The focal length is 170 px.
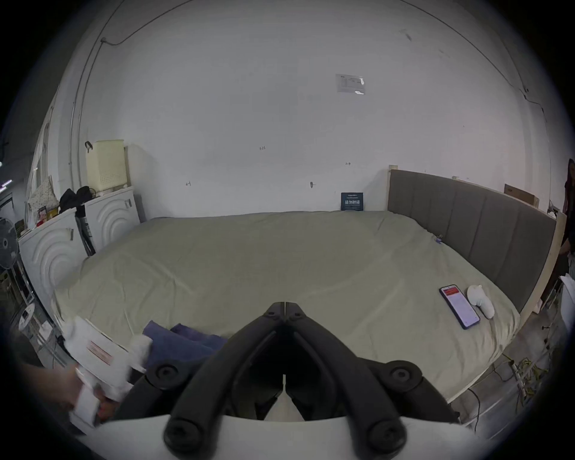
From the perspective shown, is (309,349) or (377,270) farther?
(377,270)

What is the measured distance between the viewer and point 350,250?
2.029 feet

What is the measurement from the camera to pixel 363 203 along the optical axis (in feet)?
3.981

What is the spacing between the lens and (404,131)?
98.0cm

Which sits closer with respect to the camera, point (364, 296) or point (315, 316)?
point (315, 316)

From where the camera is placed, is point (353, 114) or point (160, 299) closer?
point (160, 299)

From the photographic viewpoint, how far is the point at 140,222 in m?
1.340

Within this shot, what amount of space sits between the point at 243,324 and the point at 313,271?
0.269 m

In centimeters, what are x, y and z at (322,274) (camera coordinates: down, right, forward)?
(13.3, 10.5, 50.2)

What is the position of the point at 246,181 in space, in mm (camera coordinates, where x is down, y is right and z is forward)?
(-357, -304, 1190)

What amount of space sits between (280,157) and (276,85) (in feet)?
1.827

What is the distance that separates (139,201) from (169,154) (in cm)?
61.5

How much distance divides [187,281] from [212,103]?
1.254 metres

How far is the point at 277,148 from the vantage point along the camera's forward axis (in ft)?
3.614

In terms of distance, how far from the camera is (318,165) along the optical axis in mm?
1133

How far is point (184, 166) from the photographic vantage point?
3.772 ft

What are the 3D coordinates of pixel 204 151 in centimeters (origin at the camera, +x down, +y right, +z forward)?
(-59.7, -63.1, 111.1)

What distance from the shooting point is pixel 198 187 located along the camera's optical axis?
3.979 ft

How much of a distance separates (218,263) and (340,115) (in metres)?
1.197

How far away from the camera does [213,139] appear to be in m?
1.076

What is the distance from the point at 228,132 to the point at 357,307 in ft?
4.222

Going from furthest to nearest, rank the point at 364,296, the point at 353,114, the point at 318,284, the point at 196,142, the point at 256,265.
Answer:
the point at 196,142, the point at 353,114, the point at 256,265, the point at 318,284, the point at 364,296

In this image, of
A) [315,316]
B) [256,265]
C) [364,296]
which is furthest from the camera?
[256,265]
